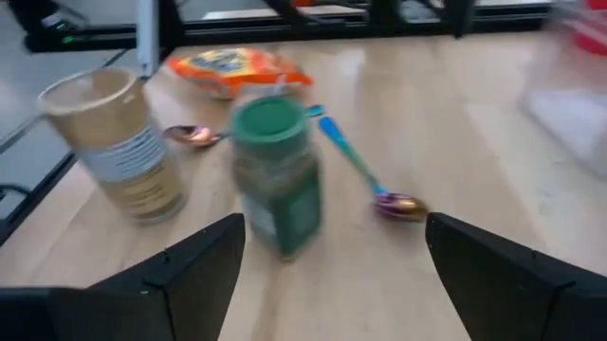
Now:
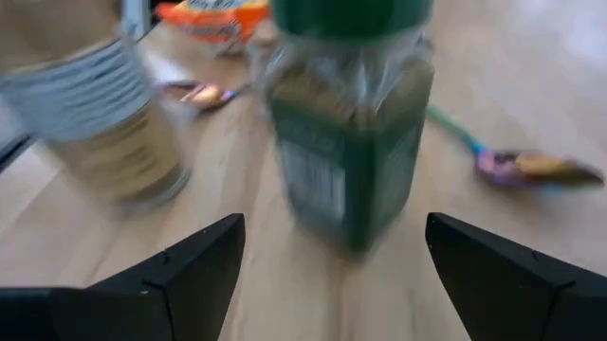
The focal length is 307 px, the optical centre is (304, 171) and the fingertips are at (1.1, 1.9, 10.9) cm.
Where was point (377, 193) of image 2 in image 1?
[291, 223]
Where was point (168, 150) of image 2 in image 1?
[174, 185]
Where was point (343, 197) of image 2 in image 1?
[273, 225]
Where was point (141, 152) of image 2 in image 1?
[157, 187]
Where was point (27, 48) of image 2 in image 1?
[100, 134]
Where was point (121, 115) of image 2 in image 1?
[147, 166]
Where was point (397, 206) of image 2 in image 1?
[310, 229]
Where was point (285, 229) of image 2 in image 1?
[249, 238]
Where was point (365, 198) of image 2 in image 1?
[285, 226]
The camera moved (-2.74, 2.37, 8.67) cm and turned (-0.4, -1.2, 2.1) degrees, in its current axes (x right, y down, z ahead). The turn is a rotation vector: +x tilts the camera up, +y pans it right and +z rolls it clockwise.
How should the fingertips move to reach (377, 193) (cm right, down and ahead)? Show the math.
Same point in image 1: (291, 223)
Lens distortion: small
Without the rotation = (291, 223) rotated by (0.4, 1.2, -2.1) degrees = (299, 221)
Shift in x = 299 − 377 = -78 px
Pixels from centre = 299 − 304 = -5 px
Depth = (focal length × move right − pixels from centre × move ahead) ÷ shift = (307 × (-2.74) − (-5) × 8.67) ÷ (-78) = (-841.18 − (-43.35)) ÷ (-78) = -797.83 ÷ (-78) = 10.2 cm
Right of the camera = (x − centre x) × depth ÷ focal length = (377 − 304) × 10.2 ÷ 307 = 2.4 cm
Down from the camera = (y − centre y) × depth ÷ focal length = (193 − 171) × 10.2 ÷ 307 = 0.7 cm
From the fingertips = (right, down, depth) − fingertips = (2.4, 0.7, 10.2) − (1.1, 1.9, 10.9) = (1.3, -1.2, -0.7) cm
If I closed now, would that point be between the fingertips? maybe
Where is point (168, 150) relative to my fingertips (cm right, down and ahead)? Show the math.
Same point in image 1: (174, 185)
Lens distortion: small
Without the rotation = (174, 185) rotated by (0.4, 1.2, -2.1) degrees = (182, 187)
Shift in y = 187 − 150 = 37 px
Pixels from centre = 187 − 171 = 16 px
Depth = (focal length × move down − pixels from centre × move ahead) ÷ shift = (307 × 2.37 − 16 × 8.67) ÷ 37 = (727.59 − 138.72) ÷ 37 = 588.87 ÷ 37 = 15.9 cm
Right of the camera = (x − centre x) × depth ÷ focal length = (168 − 304) × 15.9 ÷ 307 = -7.0 cm
Down from the camera = (y − centre y) × depth ÷ focal length = (150 − 171) × 15.9 ÷ 307 = -1.1 cm
From the fingertips = (right, down, depth) − fingertips = (-7.0, -1.1, 15.9) − (1.1, 1.9, 10.9) = (-8.1, -3.0, 5.0) cm
If I closed now, would that point be between the fingertips? no
